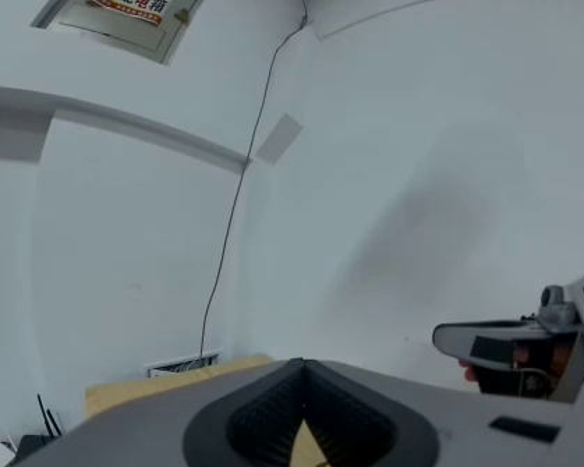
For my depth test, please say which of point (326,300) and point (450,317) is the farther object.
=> point (326,300)
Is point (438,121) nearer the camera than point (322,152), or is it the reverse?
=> point (438,121)
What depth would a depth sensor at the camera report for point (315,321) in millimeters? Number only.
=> 633
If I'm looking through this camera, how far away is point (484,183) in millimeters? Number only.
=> 366
